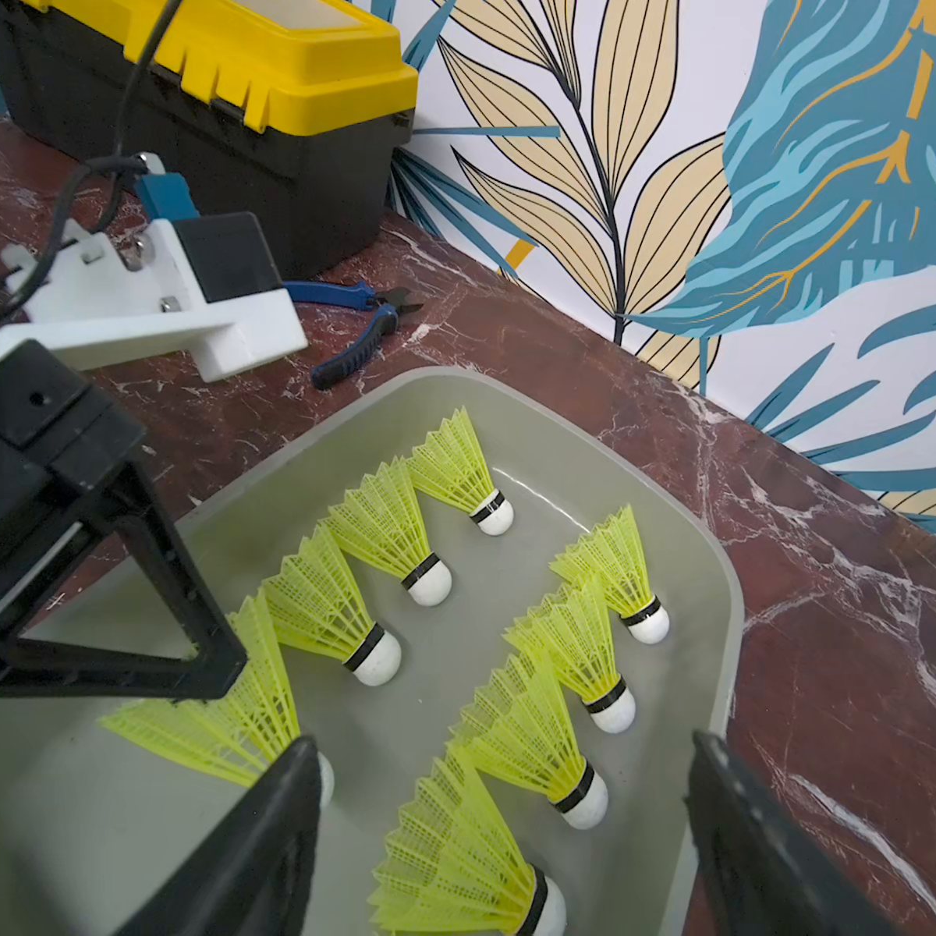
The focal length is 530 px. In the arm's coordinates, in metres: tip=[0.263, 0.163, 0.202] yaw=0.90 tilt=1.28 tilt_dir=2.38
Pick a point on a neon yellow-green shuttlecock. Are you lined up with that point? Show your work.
Neon yellow-green shuttlecock: pixel (606, 554)
Spot straight below the gripper: (376, 920)
Error right in the picture ≈ 0.105 m
Error up in the picture ≈ 0.164 m
Picture right, in the arm's axes = (cos(yaw), sin(yaw)) = (cos(0.90), sin(0.90)) = (0.622, 0.783)
Picture up, in the arm's axes = (-sin(yaw), cos(yaw)) = (-0.783, 0.622)
Move = error right × picture right + error up × picture up = 0.105 × (0.622, 0.783) + 0.164 × (-0.783, 0.622) = (-0.063, 0.184) m
Target = tip + move = (0.263, 0.163) + (-0.063, 0.184) = (0.200, 0.347) m
Distance to move = √((-0.063)² + 0.184²) = 0.194 m
Lined up (within 0.02 m)? 0.194 ≥ 0.02, so no
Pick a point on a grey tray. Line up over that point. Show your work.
Grey tray: pixel (19, 827)
Spot straight below the gripper: (376, 920)
Error right in the picture ≈ -0.141 m
Error up in the picture ≈ 0.020 m
Picture right, in the arm's axes = (cos(yaw), sin(yaw)) = (cos(0.90), sin(0.90)) = (0.622, 0.783)
Picture up, in the arm's axes = (-sin(yaw), cos(yaw)) = (-0.783, 0.622)
Move = error right × picture right + error up × picture up = -0.141 × (0.622, 0.783) + 0.020 × (-0.783, 0.622) = (-0.103, -0.098) m
Target = tip + move = (0.263, 0.163) + (-0.103, -0.098) = (0.160, 0.065) m
Distance to move = √((-0.103)² + (-0.098)²) = 0.142 m
Lined up to begin with (within 0.02 m)? 0.142 ≥ 0.02, so no
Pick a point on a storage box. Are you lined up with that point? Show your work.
Storage box: pixel (274, 105)
Spot straight below the gripper: (376, 920)
Error right in the picture ≈ -0.160 m
Error up in the picture ≈ 0.383 m
Picture right, in the arm's axes = (cos(yaw), sin(yaw)) = (cos(0.90), sin(0.90)) = (0.622, 0.783)
Picture up, in the arm's axes = (-sin(yaw), cos(yaw)) = (-0.783, 0.622)
Move = error right × picture right + error up × picture up = -0.160 × (0.622, 0.783) + 0.383 × (-0.783, 0.622) = (-0.399, 0.113) m
Target = tip + move = (0.263, 0.163) + (-0.399, 0.113) = (-0.136, 0.276) m
Distance to move = √((-0.399)² + 0.113²) = 0.415 m
Lined up (within 0.02 m)? 0.415 ≥ 0.02, so no
